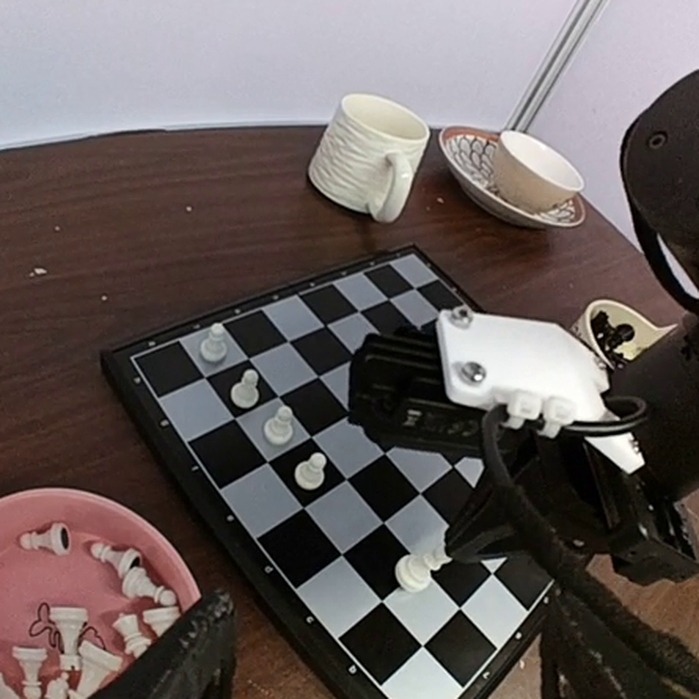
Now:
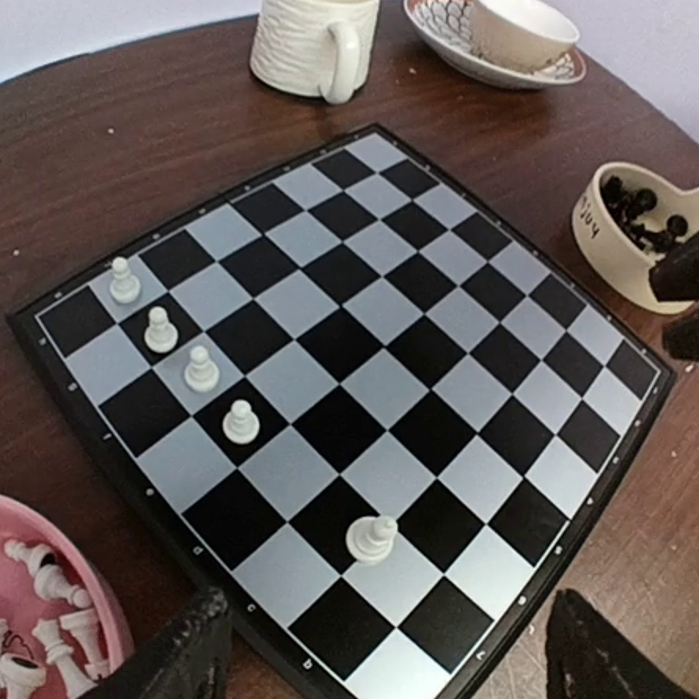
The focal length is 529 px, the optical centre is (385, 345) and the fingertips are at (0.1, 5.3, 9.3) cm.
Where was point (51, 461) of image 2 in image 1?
[133, 482]
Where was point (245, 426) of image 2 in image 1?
[313, 476]
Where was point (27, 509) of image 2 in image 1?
[132, 514]
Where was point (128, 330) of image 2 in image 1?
[214, 384]
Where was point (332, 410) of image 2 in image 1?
[379, 473]
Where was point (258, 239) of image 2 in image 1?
[321, 329]
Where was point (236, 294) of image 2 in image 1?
[304, 371]
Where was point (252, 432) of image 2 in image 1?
[318, 481]
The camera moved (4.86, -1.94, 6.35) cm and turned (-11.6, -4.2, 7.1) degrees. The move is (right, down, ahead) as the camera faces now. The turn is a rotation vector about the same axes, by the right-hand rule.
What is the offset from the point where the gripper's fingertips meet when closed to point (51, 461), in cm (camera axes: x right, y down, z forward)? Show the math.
Match in image 1: (133, 482)
Lens distortion: too large to triangulate
Depth ≈ 21.0 cm
Right of the camera ≈ -15.7 cm
Down from the camera ≈ 5.4 cm
Offset = (right, down, depth) − fingertips = (-15.7, 5.4, 21.0) − (0.1, 5.3, 9.3) = (-15.8, 0.1, 11.7) cm
Would the fingertips close on that exact spot? no
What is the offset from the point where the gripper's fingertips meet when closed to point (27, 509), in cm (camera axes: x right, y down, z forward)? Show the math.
Match in image 1: (132, 514)
Lens distortion: too large to triangulate
Depth ≈ 16.3 cm
Right of the camera ≈ -13.6 cm
Down from the camera ≈ 6.2 cm
Offset = (right, down, depth) − fingertips = (-13.6, 6.2, 16.3) − (0.1, 5.3, 9.3) = (-13.7, 0.9, 7.0) cm
Would the fingertips close on that exact spot? no
